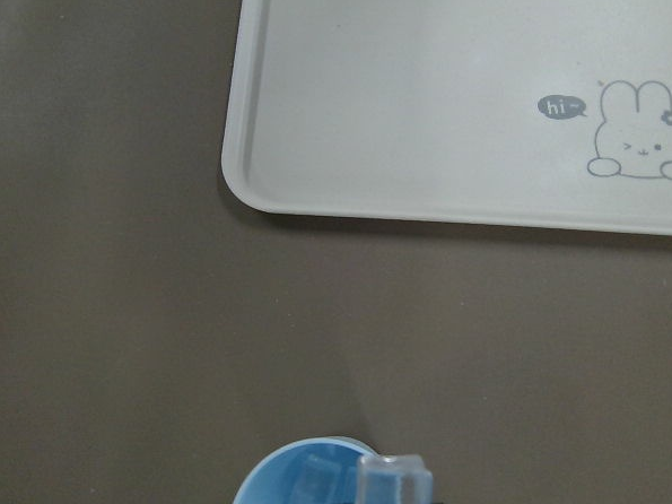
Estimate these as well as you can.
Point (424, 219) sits 30 centimeters from the camera.
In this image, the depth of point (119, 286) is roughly 32 centimeters.
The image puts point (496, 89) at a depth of 32 centimeters.
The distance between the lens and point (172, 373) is 30 centimeters.
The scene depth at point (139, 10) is 36 centimeters.
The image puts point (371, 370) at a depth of 29 centimeters.
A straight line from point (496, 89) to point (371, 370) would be 19 centimeters long.
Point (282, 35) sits 34 centimeters from the camera.
